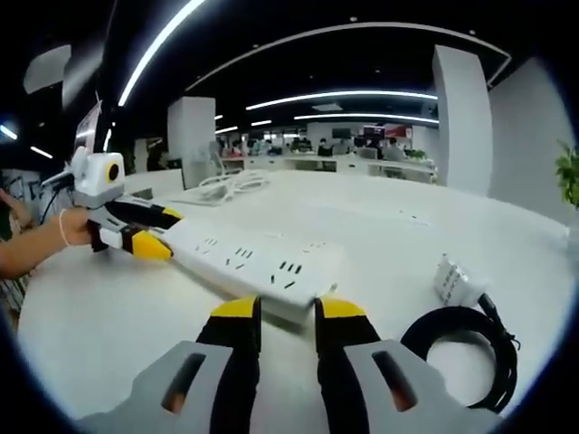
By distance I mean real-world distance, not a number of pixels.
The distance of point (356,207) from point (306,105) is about 505 centimetres.
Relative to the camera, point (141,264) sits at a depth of 18 centimetres.
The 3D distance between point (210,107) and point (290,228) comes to 490 centimetres.
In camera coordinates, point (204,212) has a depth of 38 centimetres.
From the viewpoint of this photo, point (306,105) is 447 centimetres away.
